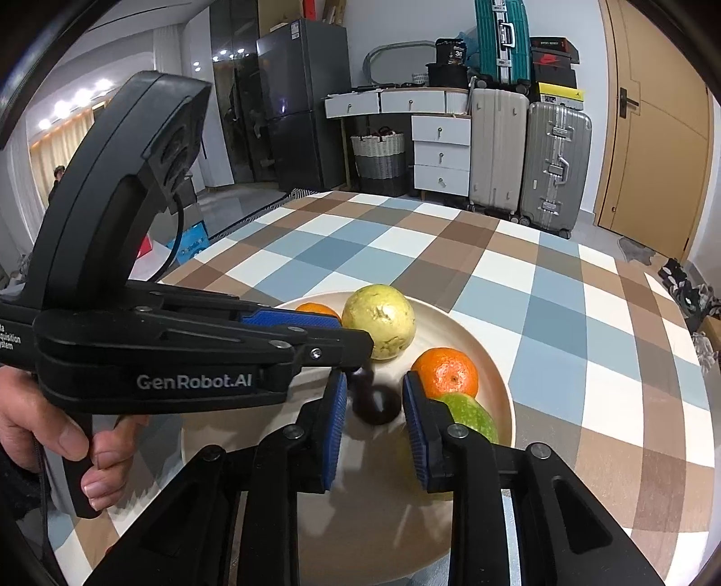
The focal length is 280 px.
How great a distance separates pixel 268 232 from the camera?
41.1 cm

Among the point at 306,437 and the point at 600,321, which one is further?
the point at 600,321

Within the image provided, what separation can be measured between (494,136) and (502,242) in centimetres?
145.1

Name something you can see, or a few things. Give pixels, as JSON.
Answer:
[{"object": "plate", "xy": [495, 360]}, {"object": "dark fruit", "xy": [376, 405]}]

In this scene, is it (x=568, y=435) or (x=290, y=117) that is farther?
(x=290, y=117)

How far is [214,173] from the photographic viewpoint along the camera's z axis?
277.2 centimetres

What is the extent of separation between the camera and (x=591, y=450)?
5.05 inches

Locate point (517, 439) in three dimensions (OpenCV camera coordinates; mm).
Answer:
(94, 83, 148)

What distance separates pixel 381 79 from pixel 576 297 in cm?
235.5

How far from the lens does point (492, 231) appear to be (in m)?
0.368

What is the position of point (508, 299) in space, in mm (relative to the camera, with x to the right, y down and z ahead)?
(134, -12, 251)

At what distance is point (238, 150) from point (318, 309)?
319.8 cm

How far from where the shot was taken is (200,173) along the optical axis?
282.4 cm

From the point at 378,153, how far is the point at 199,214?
1356 mm

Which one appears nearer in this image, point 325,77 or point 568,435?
point 568,435

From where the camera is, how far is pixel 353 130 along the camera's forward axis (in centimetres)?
197.7

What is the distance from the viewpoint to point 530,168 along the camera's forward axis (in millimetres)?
1285

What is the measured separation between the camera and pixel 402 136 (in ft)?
5.706
